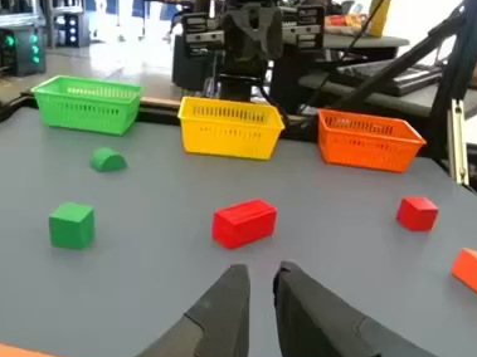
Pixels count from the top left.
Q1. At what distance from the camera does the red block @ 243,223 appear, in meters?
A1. Roughly 0.385 meters

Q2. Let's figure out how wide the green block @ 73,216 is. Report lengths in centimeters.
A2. Roughly 3.7 centimeters

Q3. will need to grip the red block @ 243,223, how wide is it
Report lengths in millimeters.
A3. Roughly 40 millimeters

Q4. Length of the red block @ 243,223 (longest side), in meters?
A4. Roughly 0.068 meters

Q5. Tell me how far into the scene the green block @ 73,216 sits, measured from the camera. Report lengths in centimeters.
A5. Roughly 35.6 centimeters

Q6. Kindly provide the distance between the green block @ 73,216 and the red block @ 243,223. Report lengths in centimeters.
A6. Roughly 15.3 centimeters

